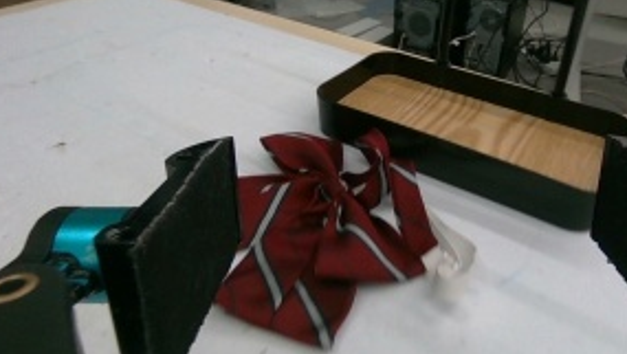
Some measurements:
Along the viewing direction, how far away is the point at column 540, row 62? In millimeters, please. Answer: Approximately 1865 mm.
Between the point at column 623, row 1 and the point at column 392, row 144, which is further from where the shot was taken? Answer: The point at column 623, row 1, it's more distant.
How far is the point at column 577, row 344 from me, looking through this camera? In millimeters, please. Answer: About 202 mm.
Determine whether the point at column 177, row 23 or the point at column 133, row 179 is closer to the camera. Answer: The point at column 133, row 179 is in front.
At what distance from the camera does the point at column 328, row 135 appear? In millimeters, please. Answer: It's roughly 334 mm from the lens.
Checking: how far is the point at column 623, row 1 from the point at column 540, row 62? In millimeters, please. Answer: roughly 419 mm
